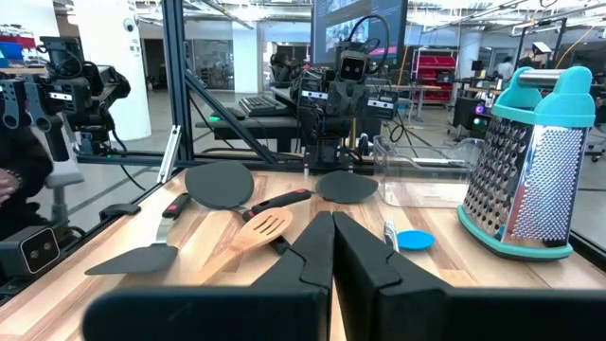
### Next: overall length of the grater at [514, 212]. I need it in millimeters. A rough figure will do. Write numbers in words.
Two hundred fifty-seven millimetres.

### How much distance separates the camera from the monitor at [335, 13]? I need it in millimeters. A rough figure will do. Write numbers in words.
One thousand two hundred six millimetres.

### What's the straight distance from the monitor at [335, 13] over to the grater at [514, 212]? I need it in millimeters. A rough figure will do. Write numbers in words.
One thousand fifty-four millimetres.

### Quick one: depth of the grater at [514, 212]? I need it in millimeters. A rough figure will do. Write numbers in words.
Four hundred fifteen millimetres.

